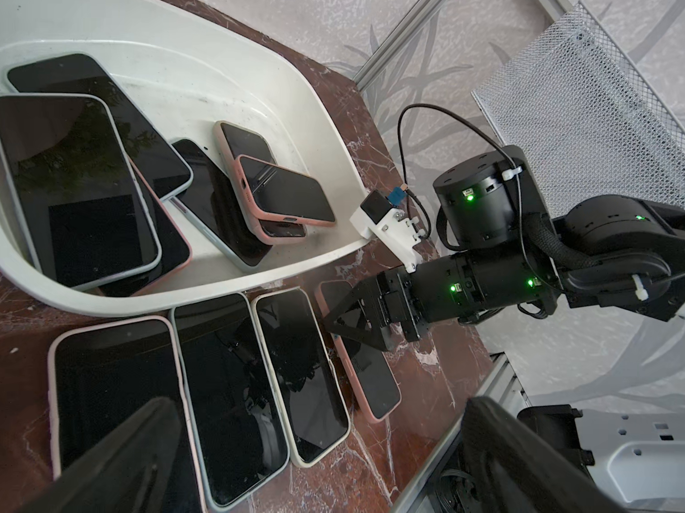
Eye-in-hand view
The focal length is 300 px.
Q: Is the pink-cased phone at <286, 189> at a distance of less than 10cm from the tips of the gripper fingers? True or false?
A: false
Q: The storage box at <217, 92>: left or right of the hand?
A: left
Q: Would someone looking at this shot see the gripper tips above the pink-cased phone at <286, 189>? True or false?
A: false
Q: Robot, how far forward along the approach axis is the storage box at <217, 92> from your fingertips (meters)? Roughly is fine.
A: 0.38
